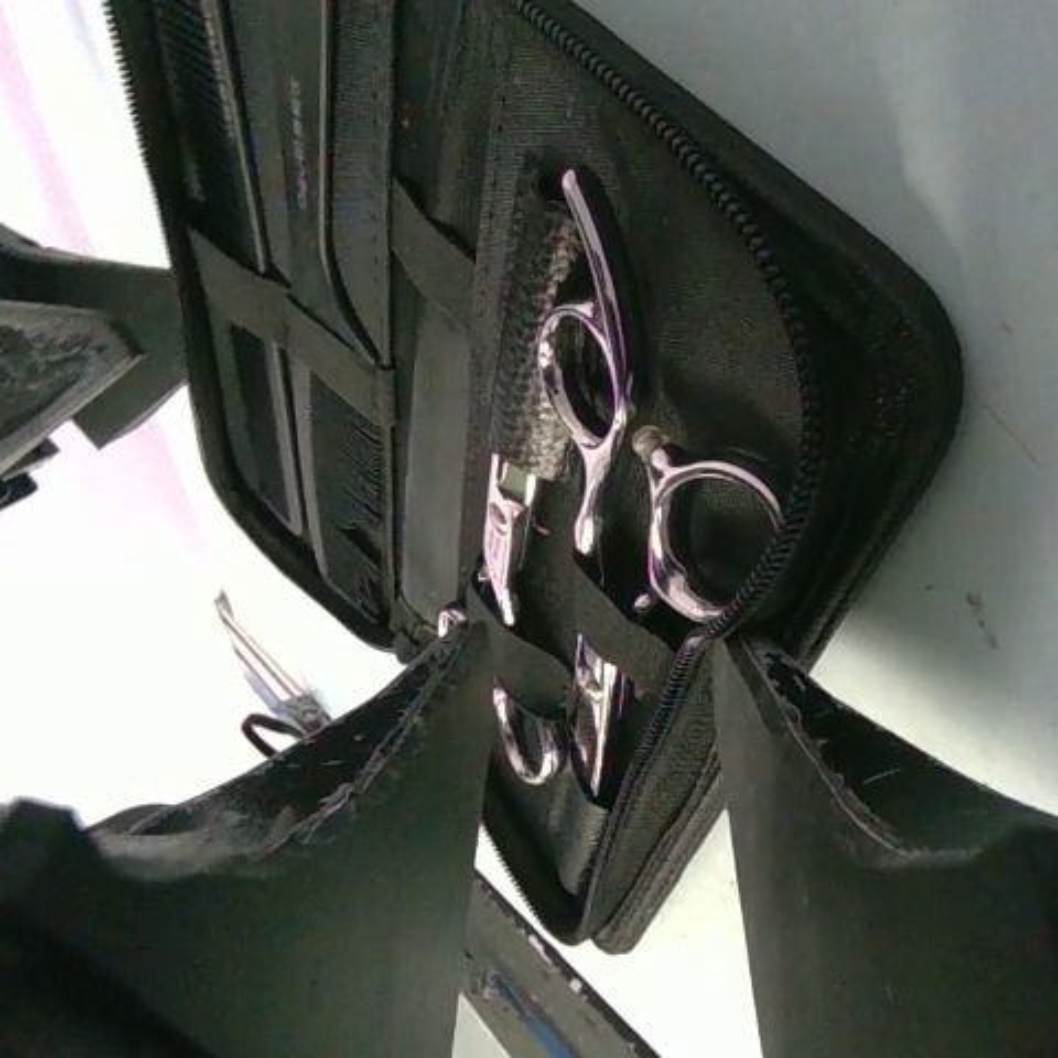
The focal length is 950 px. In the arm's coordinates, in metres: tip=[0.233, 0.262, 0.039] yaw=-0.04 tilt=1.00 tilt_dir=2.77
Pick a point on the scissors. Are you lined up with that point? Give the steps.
Scissors: pixel (589, 314)
Where the gripper would land if lowered straight down: (664, 615)
Error right in the image ≈ -0.020 m
Error up in the image ≈ 0.044 m
Image right, in the arm's axes = (cos(yaw), sin(yaw)) = (cos(-0.04), sin(-0.04)) = (0.999, -0.040)
Image up, in the arm's axes = (-sin(yaw), cos(yaw)) = (0.040, 0.999)
Move = error right × image right + error up × image up = -0.020 × (0.999, -0.040) + 0.044 × (0.040, 0.999) = (-0.018, 0.045) m
Goal = tip + move = (0.233, 0.262) + (-0.018, 0.045) = (0.215, 0.307) m
Length of the move = √((-0.018)² + 0.045²) = 0.048 m
Lined up (within 0.02 m)? 0.048 ≥ 0.02, so no
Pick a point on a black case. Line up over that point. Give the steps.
Black case: pixel (362, 314)
Where the gripper would land if lowered straight down: (664, 615)
Error right in the image ≈ -0.107 m
Error up in the image ≈ 0.017 m
Image right, in the arm's axes = (cos(yaw), sin(yaw)) = (cos(-0.04), sin(-0.04)) = (0.999, -0.040)
Image up, in the arm's axes = (-sin(yaw), cos(yaw)) = (0.040, 0.999)
Move = error right × image right + error up × image up = -0.107 × (0.999, -0.040) + 0.017 × (0.040, 0.999) = (-0.106, 0.021) m
Goal = tip + move = (0.233, 0.262) + (-0.106, 0.021) = (0.127, 0.283) m
Length of the move = √((-0.106)² + 0.021²) = 0.108 m
Lined up already (within 0.02 m)? 0.108 ≥ 0.02, so no
